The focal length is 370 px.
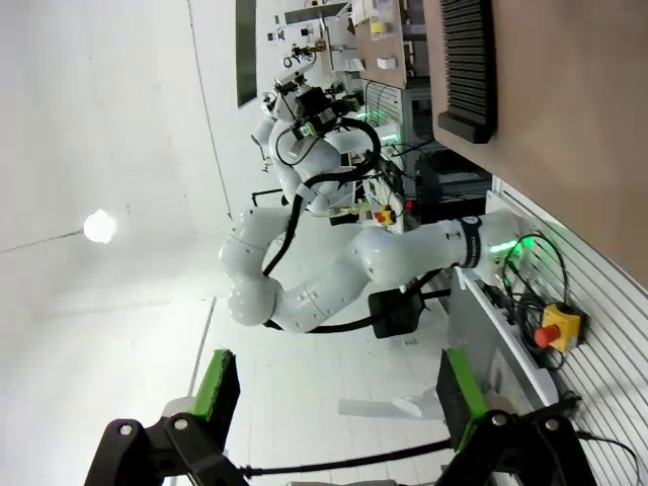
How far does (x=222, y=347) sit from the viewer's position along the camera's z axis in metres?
3.497

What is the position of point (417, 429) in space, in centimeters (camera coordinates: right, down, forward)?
(70.6, 137.3, 250.9)

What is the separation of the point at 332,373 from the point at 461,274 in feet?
7.556

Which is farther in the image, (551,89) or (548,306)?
(548,306)

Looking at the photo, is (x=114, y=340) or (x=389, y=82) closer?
(x=389, y=82)

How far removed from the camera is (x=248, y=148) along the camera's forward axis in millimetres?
4902

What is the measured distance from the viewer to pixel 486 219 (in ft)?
2.697

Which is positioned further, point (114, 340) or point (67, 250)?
point (67, 250)

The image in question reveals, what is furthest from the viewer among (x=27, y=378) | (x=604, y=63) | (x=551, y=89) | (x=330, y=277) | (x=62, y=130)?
(x=62, y=130)

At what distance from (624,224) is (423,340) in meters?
3.227

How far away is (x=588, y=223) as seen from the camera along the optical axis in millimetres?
386

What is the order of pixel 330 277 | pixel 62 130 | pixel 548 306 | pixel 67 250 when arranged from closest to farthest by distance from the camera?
pixel 548 306, pixel 330 277, pixel 62 130, pixel 67 250

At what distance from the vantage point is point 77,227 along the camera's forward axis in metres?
5.049

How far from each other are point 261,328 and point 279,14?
3.717 meters

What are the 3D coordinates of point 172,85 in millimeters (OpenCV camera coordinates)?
(-2057, -2223, 4256)

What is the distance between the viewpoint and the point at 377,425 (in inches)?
102.04

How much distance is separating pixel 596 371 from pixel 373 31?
1.672 metres

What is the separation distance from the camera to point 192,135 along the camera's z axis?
4.687 meters

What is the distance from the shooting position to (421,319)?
11.364ft

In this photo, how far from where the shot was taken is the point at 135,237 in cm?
534.8

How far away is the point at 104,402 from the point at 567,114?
12.471 ft

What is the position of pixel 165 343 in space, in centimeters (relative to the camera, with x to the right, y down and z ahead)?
(-170.8, 99.0, 354.9)

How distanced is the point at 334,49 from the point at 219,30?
1.648 meters
